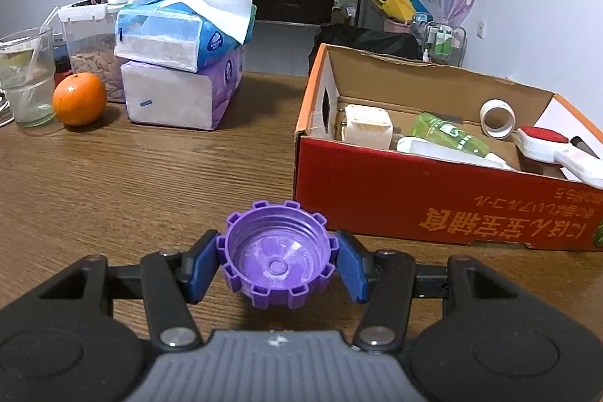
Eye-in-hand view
Query: Give me the direct distance from the purple cap seen at (x=276, y=253) to the cardboard box seen at (x=368, y=192).
Result: 3.1 inches
Query: Test: the purple cap seen at (x=276, y=253) width greater than 1 inch? Write 1 for yes and 0 for no.
Result: 1
Query: The cardboard box seen at (x=368, y=192) or the purple cap seen at (x=276, y=253), farther from camera?
Result: the cardboard box
Query: In this picture, how far from the camera is the black bag seen at (x=385, y=43)?
Result: 52.7 inches
